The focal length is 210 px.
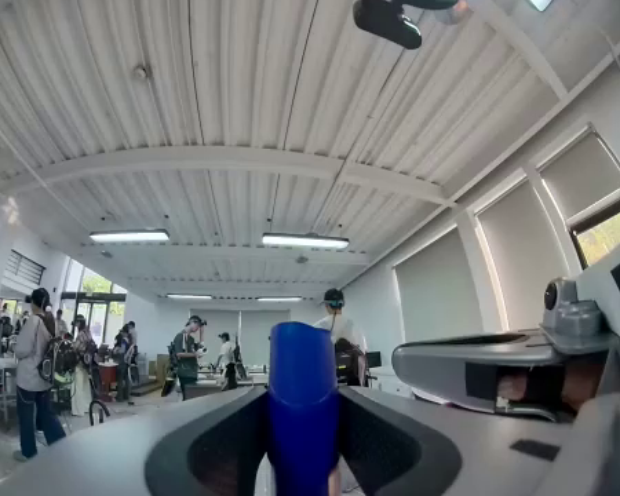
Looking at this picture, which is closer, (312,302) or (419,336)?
(419,336)

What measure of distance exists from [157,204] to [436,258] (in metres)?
3.974

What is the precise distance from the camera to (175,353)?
94.43 inches

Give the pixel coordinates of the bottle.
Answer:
(305, 444)

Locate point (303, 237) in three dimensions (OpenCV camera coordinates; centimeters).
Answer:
(-8.2, -13.9, 277.3)

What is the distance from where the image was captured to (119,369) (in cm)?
294.5

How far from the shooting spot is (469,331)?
219.8 cm

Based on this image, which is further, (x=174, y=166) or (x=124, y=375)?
(x=124, y=375)

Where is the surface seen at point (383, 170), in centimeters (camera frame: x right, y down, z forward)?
(80.6, -87.2, 223.2)

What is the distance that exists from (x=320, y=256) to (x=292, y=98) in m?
2.715

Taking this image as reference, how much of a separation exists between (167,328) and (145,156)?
497.4 centimetres

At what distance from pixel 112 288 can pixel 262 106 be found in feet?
21.370

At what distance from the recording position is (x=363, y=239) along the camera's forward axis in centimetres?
359.0

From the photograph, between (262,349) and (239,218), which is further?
(262,349)

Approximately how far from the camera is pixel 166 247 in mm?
3208

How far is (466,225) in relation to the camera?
7.581 feet

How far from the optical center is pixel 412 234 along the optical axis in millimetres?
3283

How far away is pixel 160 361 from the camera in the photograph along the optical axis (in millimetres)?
4438
